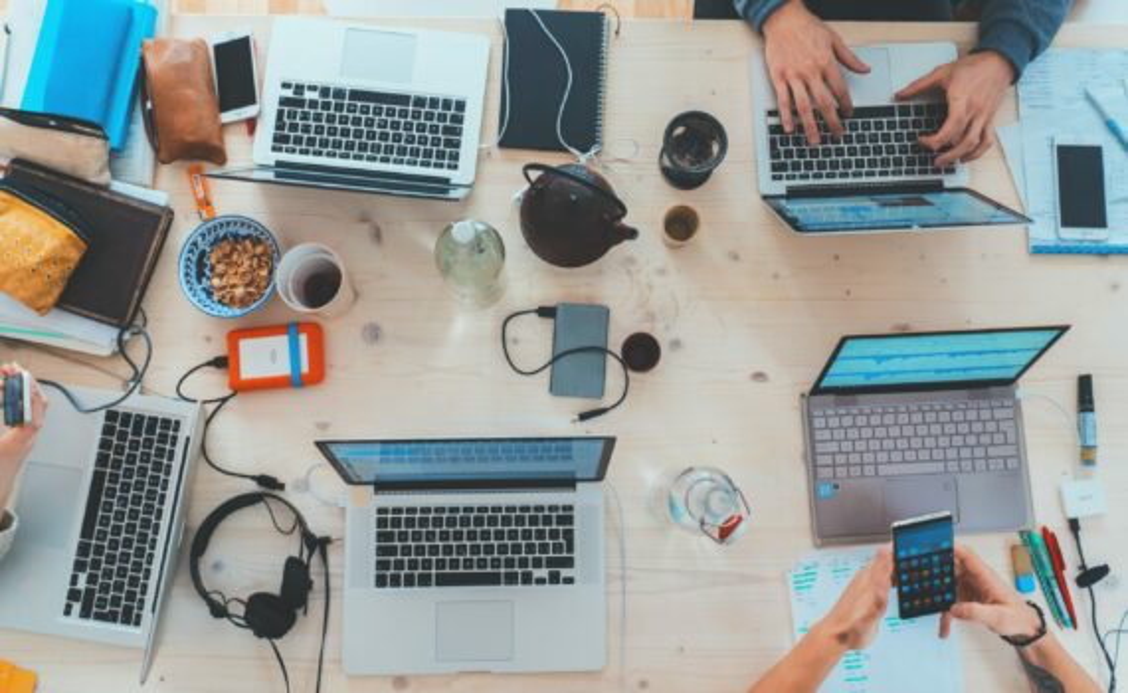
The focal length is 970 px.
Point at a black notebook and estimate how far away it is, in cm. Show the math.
Pixel: (553, 80)
Endpoints: (547, 149), (561, 12)
Size in the image = √((561 - 547)² + (149 - 12)²) = 138 px
Real size ≈ 19.9 cm
Distance = focal length · real size / size in the image = 970 · 19.9 / 138 = 139.9 cm
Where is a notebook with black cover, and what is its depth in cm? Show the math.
Pixel: (107, 240)
Endpoints: (26, 161), (139, 309)
Size in the image = √((139 - 26)² + (309 - 161)²) = 186 px
Real size ≈ 25.7 cm
Distance = focal length · real size / size in the image = 970 · 25.7 / 186 = 134.0 cm
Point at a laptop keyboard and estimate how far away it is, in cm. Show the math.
Pixel: (123, 519)
Endpoints: (99, 622), (145, 414)
Size in the image = √((145 - 99)² + (622 - 414)²) = 213 px
Real size ≈ 28.1 cm
Distance = focal length · real size / size in the image = 970 · 28.1 / 213 = 128.0 cm
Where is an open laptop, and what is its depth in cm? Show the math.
Pixel: (475, 553)
Endpoints: (345, 557), (602, 549)
Size in the image = √((602 - 345)² + (557 - 549)²) = 257 px
Real size ≈ 34.5 cm
Distance = focal length · real size / size in the image = 970 · 34.5 / 257 = 130.2 cm
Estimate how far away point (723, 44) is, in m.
1.43
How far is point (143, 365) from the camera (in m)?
1.35
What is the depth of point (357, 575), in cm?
129.3
